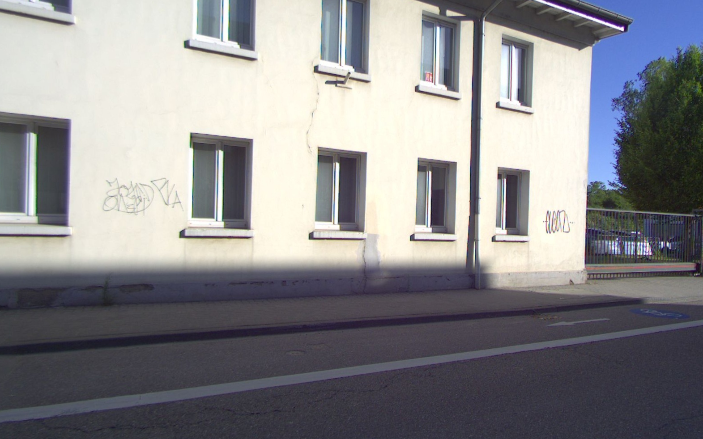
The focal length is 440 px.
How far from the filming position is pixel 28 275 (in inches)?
264

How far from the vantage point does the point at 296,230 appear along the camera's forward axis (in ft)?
27.1

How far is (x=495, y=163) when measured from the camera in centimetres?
1016

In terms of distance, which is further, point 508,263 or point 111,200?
point 508,263

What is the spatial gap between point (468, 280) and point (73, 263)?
739cm

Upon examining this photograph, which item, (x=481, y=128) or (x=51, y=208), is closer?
(x=51, y=208)

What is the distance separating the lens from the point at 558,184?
36.1ft

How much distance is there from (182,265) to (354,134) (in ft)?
12.7

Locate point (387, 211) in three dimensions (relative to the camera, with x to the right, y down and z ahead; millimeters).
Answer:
(758, -156, 9031)

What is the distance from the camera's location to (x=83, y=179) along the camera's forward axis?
6.97 meters

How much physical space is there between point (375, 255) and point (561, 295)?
4.25 m

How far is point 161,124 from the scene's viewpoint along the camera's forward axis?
7.37m

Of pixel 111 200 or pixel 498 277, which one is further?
pixel 498 277

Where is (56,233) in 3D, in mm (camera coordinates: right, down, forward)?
(-4295, 203, 6796)

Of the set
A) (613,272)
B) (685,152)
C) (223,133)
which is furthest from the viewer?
(685,152)

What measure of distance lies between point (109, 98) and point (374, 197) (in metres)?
4.75

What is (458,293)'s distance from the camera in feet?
30.3

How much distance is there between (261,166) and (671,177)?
17.1 m

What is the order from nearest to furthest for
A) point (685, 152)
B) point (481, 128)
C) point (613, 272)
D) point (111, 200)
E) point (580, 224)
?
1. point (111, 200)
2. point (481, 128)
3. point (580, 224)
4. point (613, 272)
5. point (685, 152)

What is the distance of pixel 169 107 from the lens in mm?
7433

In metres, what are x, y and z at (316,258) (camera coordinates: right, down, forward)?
(-0.65, 0.71, 8.44)

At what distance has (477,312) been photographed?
7542 millimetres

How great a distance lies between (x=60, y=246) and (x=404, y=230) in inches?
232
